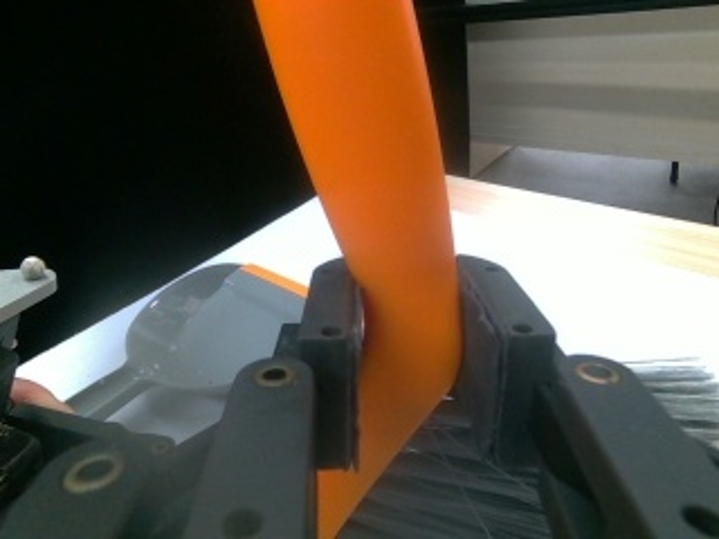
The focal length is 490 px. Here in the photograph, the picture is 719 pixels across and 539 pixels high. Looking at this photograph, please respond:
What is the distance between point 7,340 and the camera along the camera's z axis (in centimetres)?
14.9

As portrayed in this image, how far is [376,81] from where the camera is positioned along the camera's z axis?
0.077 m

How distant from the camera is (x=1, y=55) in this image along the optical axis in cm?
68.2

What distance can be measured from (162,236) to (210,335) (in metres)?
0.569

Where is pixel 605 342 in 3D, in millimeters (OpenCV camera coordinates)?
(156, 46, 308)

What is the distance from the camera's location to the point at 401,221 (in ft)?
0.274

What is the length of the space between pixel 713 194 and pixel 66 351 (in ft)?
5.628

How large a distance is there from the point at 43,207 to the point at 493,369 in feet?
2.838

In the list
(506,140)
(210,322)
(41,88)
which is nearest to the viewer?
(210,322)

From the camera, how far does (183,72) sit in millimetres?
864

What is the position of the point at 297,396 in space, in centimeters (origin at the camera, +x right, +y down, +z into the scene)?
(-0.8, 1.7, 6.4)

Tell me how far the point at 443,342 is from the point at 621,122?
4.799 ft

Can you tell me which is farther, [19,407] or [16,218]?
[16,218]

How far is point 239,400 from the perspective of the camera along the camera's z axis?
63 mm

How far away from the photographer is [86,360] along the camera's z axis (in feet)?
1.340

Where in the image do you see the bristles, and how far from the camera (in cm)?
(672, 394), 26.6 cm

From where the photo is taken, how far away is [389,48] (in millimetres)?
77

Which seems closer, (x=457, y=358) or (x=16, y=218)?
(x=457, y=358)
